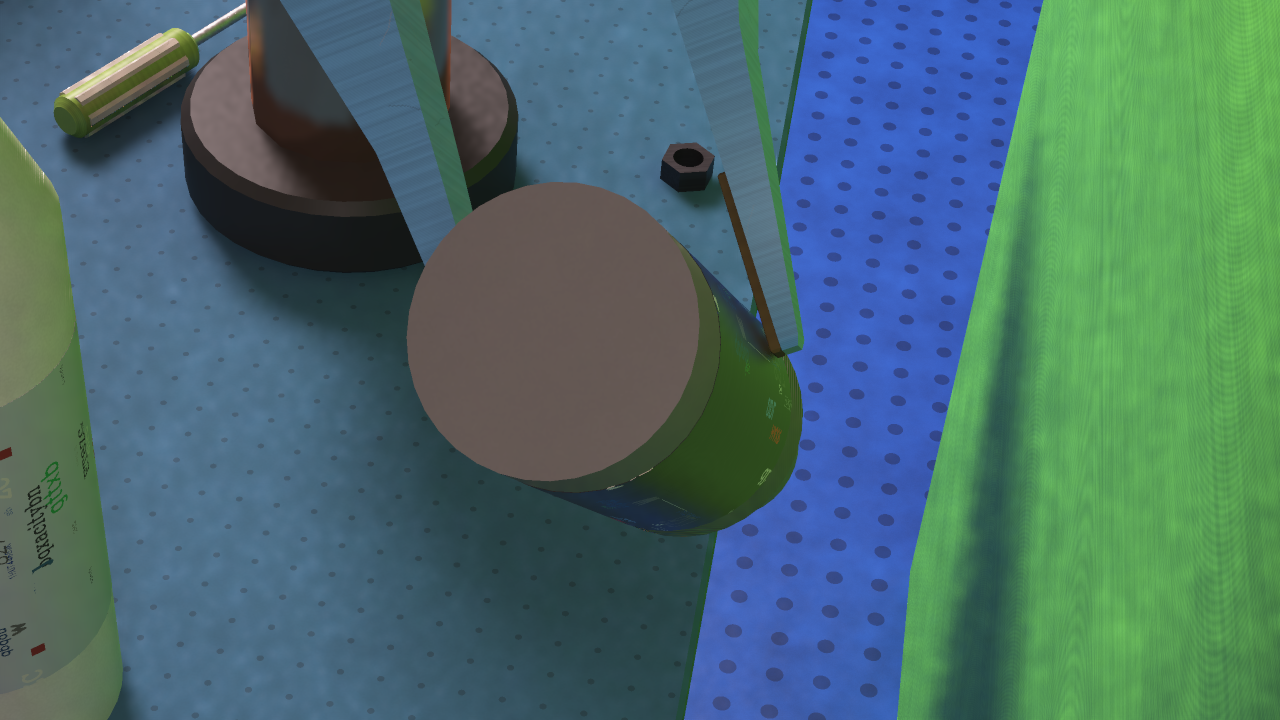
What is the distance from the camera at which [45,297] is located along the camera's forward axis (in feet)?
1.857

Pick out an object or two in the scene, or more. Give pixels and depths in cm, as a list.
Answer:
- nut [687, 167]: 89.4 cm

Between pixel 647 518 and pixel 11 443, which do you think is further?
pixel 11 443

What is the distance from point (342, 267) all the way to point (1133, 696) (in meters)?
0.348

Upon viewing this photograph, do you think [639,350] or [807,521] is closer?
[639,350]

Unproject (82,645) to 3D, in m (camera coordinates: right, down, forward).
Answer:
(-0.165, 0.084, 0.651)

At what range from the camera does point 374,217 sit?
82.5 cm

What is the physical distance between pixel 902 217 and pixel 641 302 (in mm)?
1651

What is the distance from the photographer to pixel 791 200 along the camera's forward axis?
1.961 metres

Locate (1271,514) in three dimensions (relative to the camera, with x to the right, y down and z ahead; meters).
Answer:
(0.146, 0.036, 0.511)

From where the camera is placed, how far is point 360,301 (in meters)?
0.835

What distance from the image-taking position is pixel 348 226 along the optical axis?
2.711 ft

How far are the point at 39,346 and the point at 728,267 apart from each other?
0.352m

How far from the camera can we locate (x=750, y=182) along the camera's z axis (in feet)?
1.263

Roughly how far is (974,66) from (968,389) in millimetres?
815

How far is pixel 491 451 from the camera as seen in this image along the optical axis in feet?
1.069

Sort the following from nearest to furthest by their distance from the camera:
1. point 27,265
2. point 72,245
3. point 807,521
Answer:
point 27,265 < point 72,245 < point 807,521

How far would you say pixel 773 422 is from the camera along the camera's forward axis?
38.1 cm
